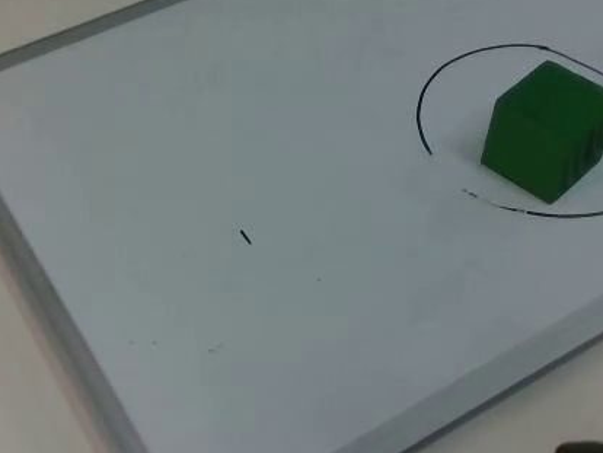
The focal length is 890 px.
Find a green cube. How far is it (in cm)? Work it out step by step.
Position in the image: (554, 121)
Opposite edges: (518, 185), (577, 75)
Span in the image = √((577 - 518)² + (185 - 75)²) = 125 px
Actual span ≈ 6.8 cm
Depth = focal length × actual span / span in the image = 890 × 6.8 / 125 = 48.4 cm
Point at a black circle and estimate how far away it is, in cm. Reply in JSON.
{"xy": [511, 45], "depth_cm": 60.4}
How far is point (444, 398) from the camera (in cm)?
43.5
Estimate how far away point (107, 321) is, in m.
0.47
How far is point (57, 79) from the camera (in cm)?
60.4
